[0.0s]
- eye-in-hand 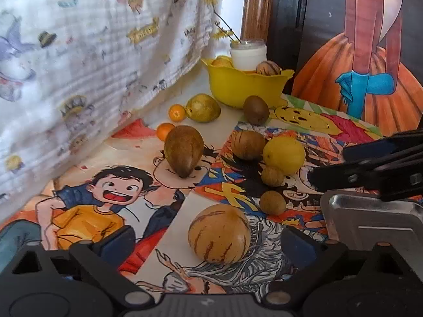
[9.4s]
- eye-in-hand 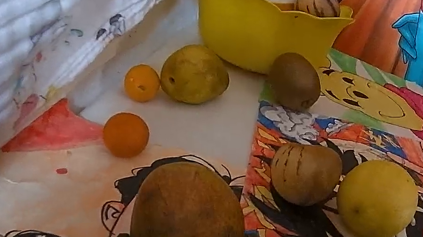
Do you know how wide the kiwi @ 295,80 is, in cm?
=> I'd put it at 5.8 cm.
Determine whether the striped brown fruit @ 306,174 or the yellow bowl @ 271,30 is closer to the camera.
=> It looks like the striped brown fruit is nearer.
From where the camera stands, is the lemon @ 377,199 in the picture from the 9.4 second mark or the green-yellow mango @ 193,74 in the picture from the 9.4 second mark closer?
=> Should be the lemon.
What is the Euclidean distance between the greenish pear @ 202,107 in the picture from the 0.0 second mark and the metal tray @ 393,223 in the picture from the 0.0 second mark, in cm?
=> About 36.5 cm apart.
